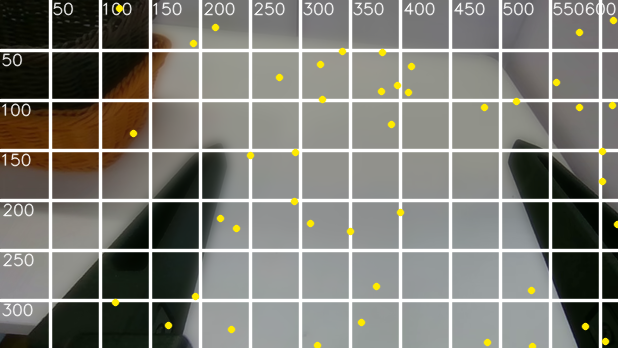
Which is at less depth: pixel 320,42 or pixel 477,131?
The closer one is pixel 477,131.
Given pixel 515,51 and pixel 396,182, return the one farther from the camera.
The more distant is pixel 515,51.
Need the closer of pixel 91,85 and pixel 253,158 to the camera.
Pixel 91,85 is closer.
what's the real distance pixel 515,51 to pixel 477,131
Somewhere around 31.3 cm.
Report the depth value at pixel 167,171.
Roughly 40.4 cm from the viewpoint.
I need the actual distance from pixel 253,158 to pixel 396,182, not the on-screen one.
That's roughly 16.1 cm.
